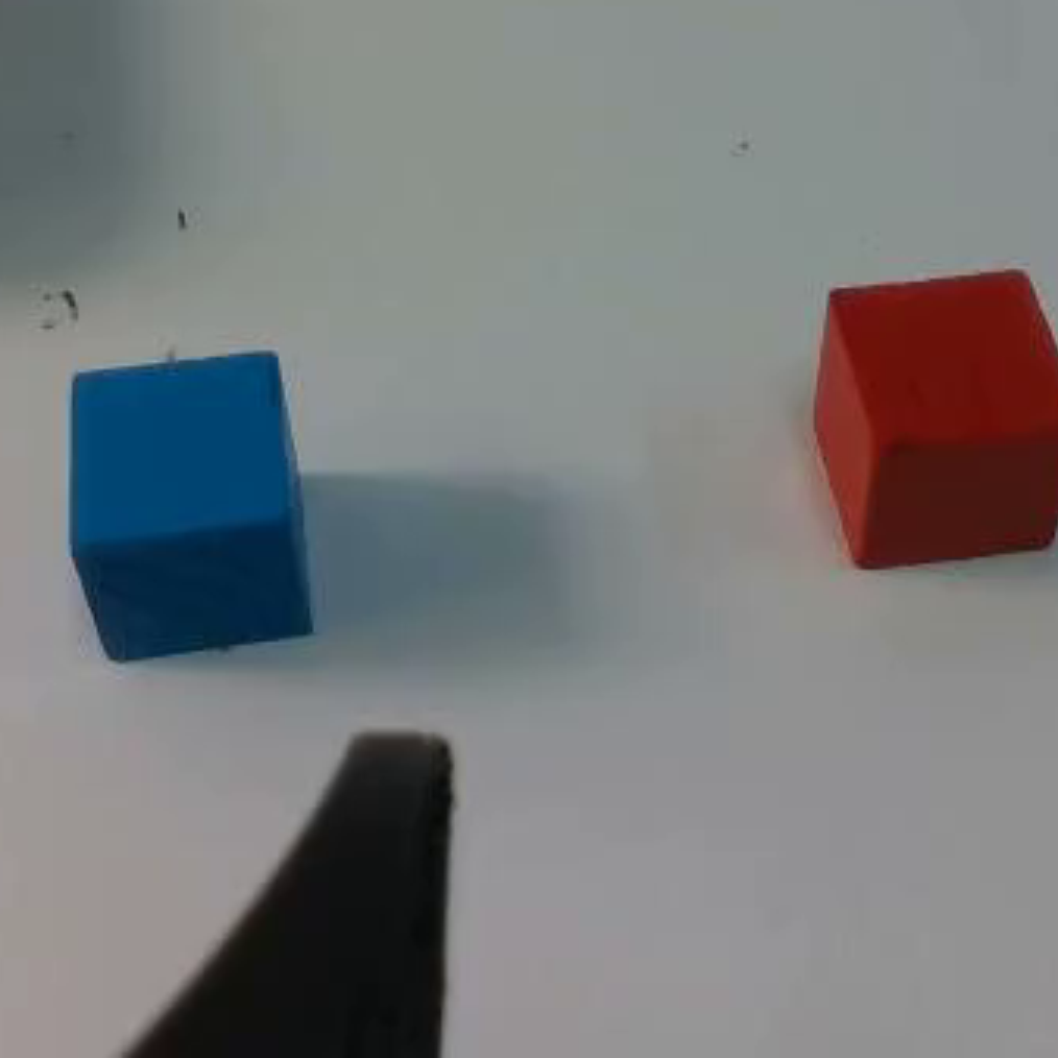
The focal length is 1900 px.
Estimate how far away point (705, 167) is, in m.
0.558
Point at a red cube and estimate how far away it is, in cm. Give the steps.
Pixel: (946, 417)
Opposite edges: (933, 280), (965, 557)
Apparent size = √((965 - 933)² + (557 - 280)²) = 279 px
True size ≈ 6.7 cm
Depth = focal length · true size / apparent size = 1900 · 6.7 / 279 = 45.6 cm
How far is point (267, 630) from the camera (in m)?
0.454
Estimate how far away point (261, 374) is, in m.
0.447
